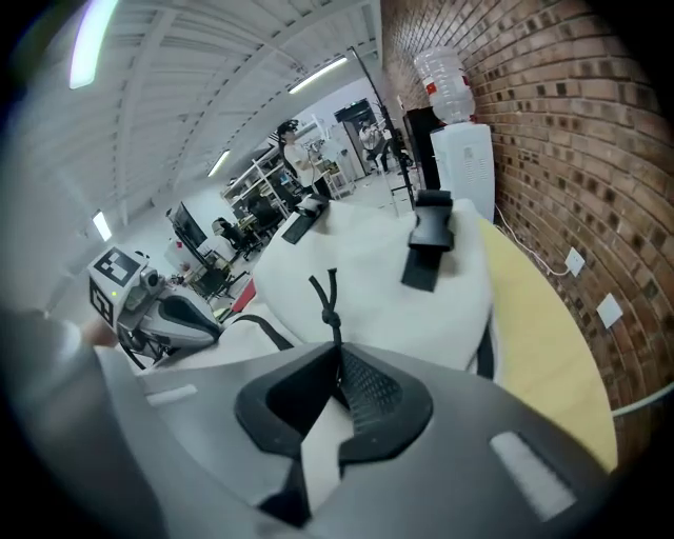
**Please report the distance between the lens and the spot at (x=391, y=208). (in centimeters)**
213.9 cm

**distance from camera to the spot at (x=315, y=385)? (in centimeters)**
7.5 cm

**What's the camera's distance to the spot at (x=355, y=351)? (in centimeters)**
8.4 cm

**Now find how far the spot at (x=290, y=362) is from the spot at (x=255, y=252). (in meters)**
4.397 m

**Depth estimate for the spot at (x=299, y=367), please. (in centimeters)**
6.5 cm

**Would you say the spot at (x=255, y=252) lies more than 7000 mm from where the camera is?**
no

